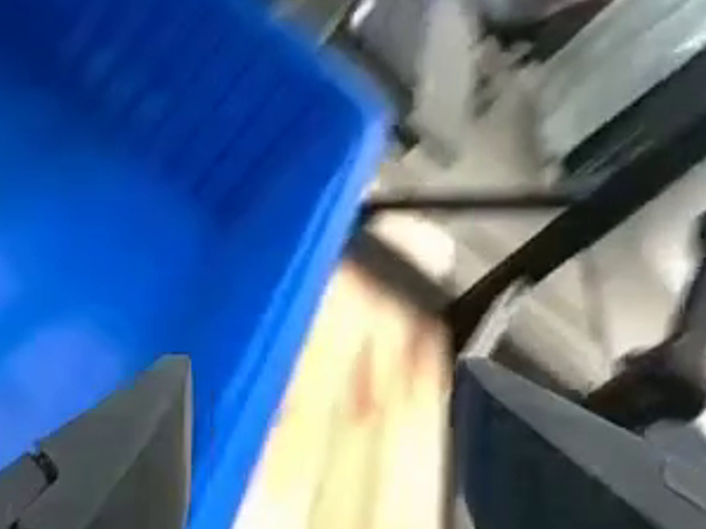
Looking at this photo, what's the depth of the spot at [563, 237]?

79 cm.

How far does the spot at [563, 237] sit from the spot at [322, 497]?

39 cm.

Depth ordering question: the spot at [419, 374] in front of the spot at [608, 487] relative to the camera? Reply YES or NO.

NO.

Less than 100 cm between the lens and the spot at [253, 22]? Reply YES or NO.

YES.

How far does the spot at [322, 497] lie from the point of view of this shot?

55 cm.

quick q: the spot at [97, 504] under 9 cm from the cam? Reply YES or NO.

YES.

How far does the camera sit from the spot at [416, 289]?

81 cm.

